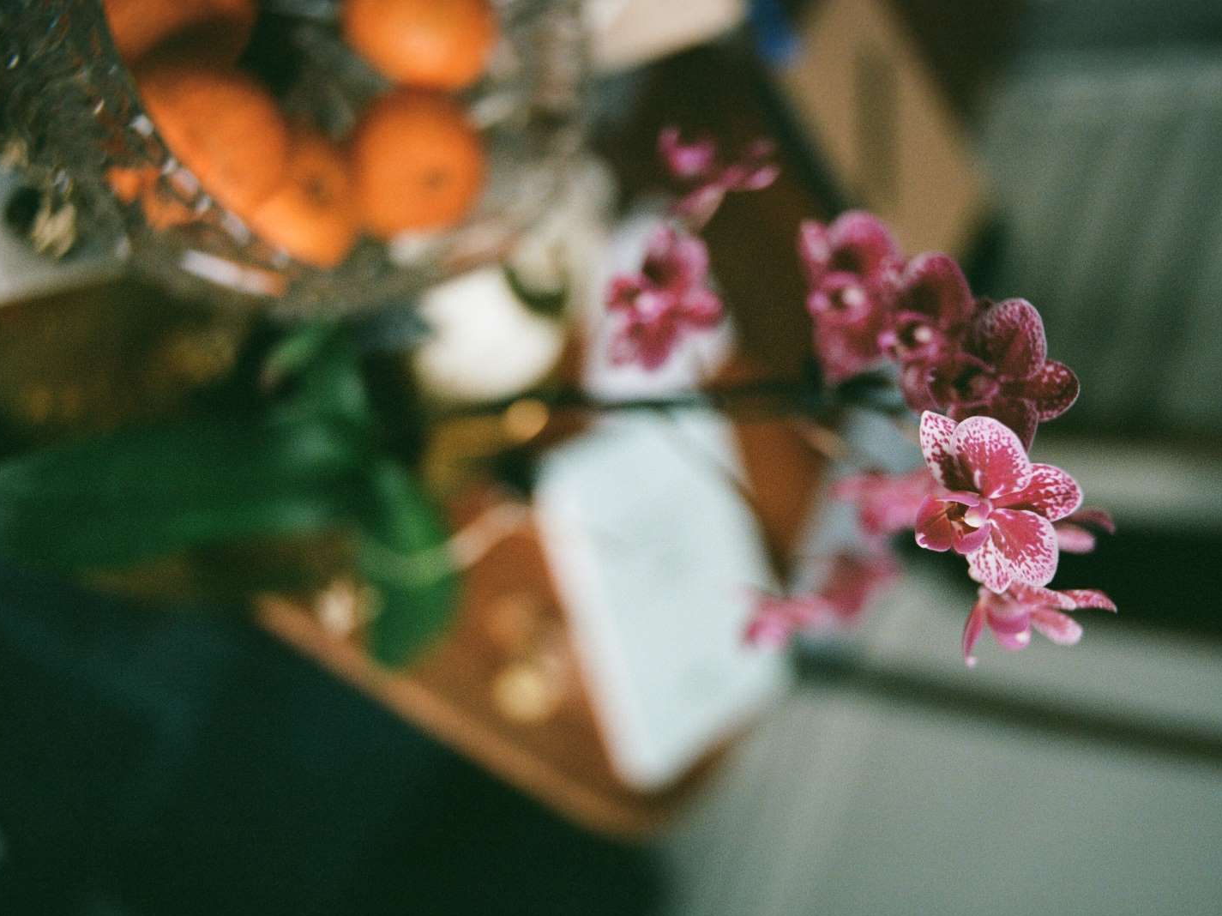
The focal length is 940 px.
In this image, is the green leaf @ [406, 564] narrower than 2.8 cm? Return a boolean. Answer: false
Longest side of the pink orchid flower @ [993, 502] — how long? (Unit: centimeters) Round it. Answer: ~5 cm
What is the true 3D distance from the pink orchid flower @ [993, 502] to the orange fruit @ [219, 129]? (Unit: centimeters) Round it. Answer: ~27 cm
